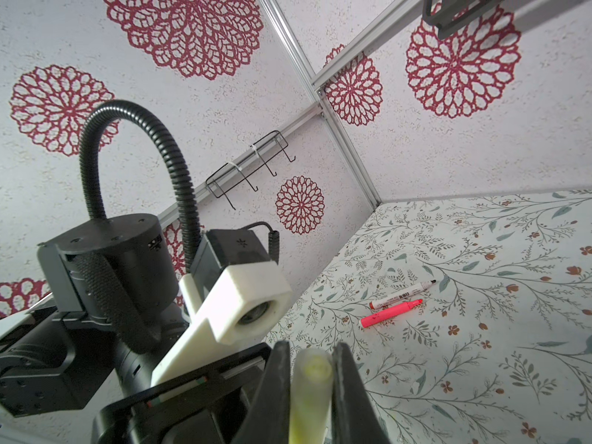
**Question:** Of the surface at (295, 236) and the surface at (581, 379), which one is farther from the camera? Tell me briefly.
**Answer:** The surface at (295, 236) is further.

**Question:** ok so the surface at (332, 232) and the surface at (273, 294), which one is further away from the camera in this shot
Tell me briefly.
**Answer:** The surface at (332, 232) sits farther back.

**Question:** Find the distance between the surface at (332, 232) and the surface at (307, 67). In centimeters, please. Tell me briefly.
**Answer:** About 48.7 centimeters, straight-line.

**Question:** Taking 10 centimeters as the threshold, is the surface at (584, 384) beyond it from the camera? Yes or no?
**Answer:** yes

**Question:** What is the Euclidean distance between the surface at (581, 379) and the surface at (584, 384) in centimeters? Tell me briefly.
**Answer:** About 0.4 centimeters apart.

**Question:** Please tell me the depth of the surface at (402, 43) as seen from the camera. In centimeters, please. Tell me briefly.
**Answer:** Close to 51.8 centimeters.

